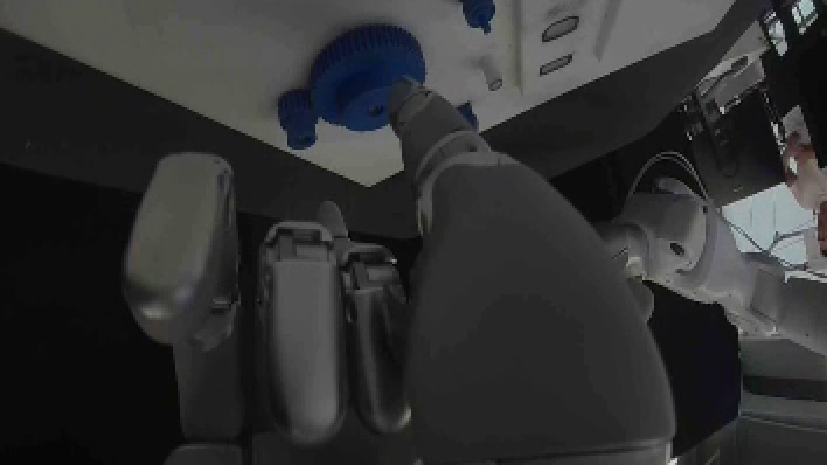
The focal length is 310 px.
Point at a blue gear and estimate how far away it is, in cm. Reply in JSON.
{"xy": [356, 73], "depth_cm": 13.4}
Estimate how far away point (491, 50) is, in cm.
17.3
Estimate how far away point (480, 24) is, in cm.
12.3
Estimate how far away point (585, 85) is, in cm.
25.9
